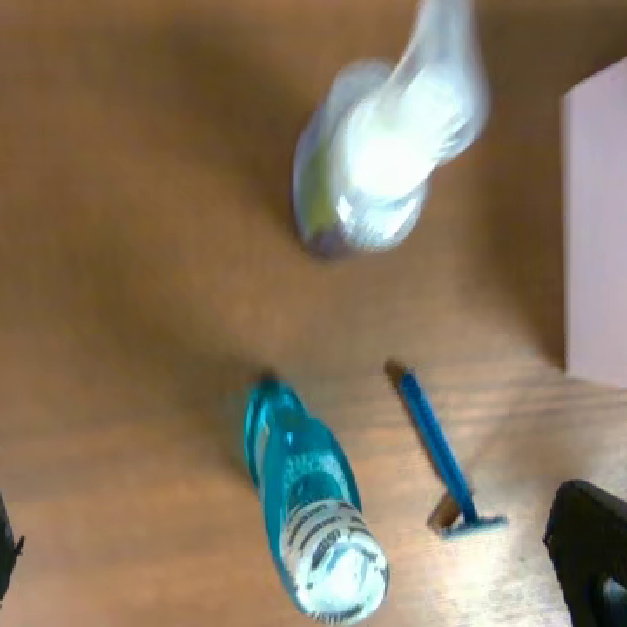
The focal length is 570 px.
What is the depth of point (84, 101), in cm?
33.5
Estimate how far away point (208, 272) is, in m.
0.35
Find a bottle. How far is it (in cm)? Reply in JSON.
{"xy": [326, 551], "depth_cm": 17.9}
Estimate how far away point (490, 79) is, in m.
0.37
